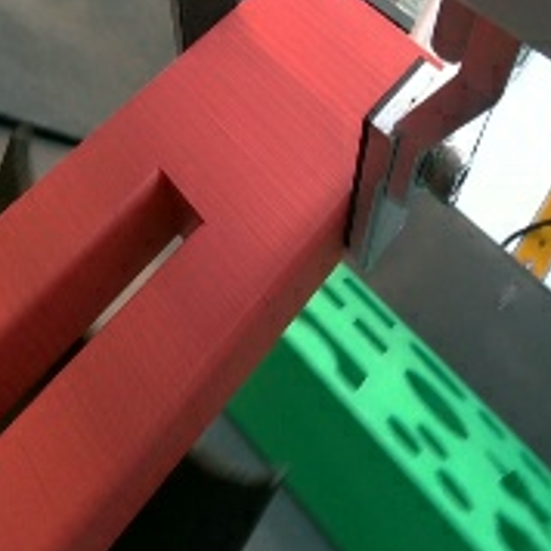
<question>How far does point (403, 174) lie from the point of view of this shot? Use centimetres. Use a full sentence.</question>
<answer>Point (403, 174) is at a depth of 11.7cm.</answer>
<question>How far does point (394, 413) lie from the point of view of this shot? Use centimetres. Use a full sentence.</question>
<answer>Point (394, 413) sits 28.2cm from the camera.</answer>
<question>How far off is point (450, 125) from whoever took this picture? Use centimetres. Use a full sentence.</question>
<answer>The distance from the camera to point (450, 125) is 10.6cm.</answer>
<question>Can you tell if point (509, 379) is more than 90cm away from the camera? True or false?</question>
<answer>False</answer>
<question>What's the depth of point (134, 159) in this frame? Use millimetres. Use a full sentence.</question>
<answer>Looking through the camera, point (134, 159) is about 128mm away.</answer>
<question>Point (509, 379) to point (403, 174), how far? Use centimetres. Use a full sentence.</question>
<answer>As the crow flies, point (509, 379) to point (403, 174) is 43.3cm.</answer>
